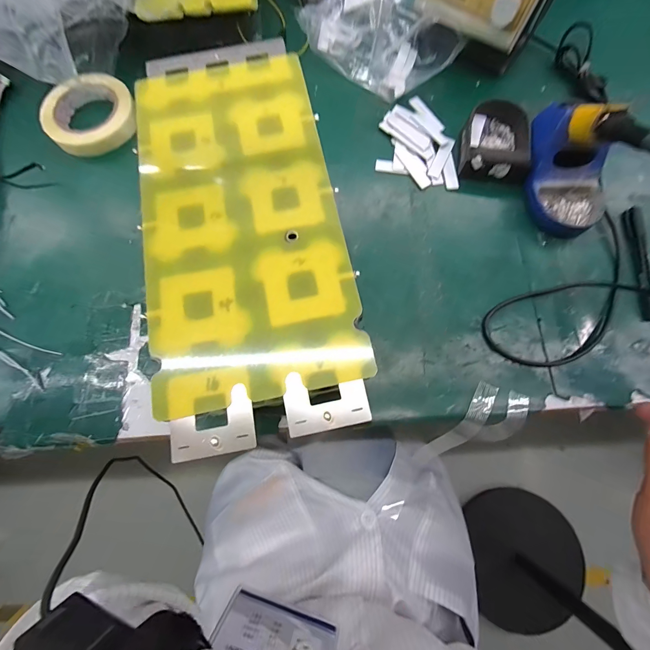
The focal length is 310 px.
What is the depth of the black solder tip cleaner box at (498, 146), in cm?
38.5
